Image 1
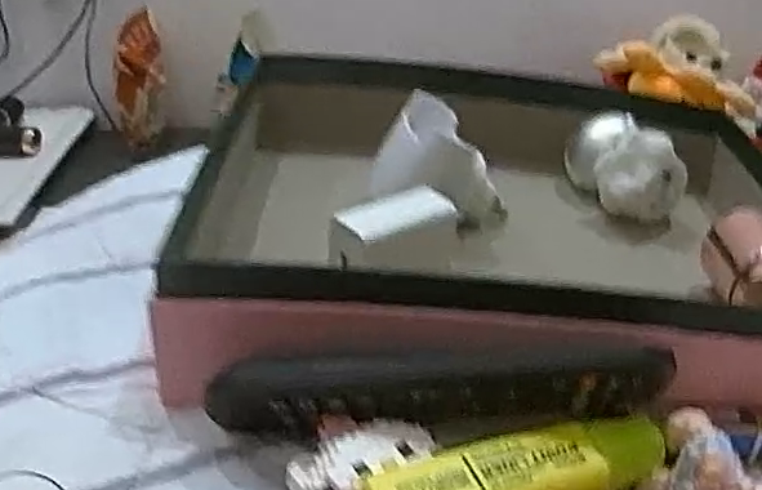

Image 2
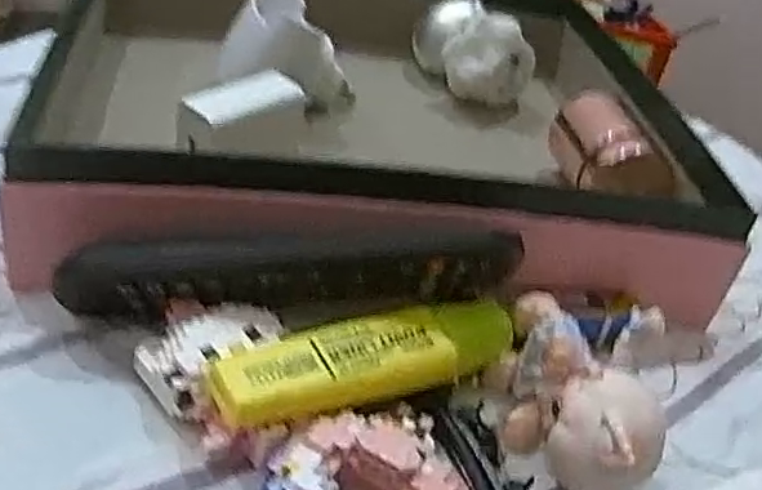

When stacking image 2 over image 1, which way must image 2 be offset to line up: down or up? Down.
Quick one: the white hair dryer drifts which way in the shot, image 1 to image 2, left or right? Left.
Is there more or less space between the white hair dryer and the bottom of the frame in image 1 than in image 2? Less.
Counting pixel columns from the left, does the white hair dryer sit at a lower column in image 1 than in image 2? No.
